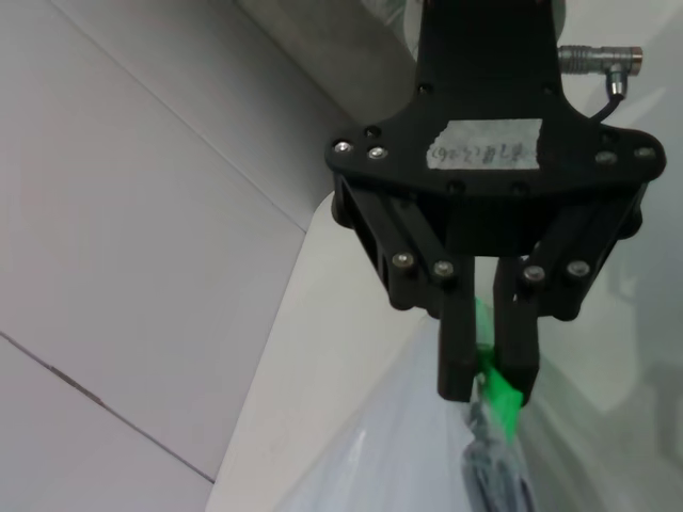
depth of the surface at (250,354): 69.0 cm
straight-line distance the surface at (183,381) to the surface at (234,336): 9.2 cm
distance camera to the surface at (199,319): 66.4 cm
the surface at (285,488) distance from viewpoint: 46.5 cm
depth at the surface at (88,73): 72.9 cm
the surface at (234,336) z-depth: 68.7 cm
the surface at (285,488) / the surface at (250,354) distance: 24.0 cm
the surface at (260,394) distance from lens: 62.3 cm
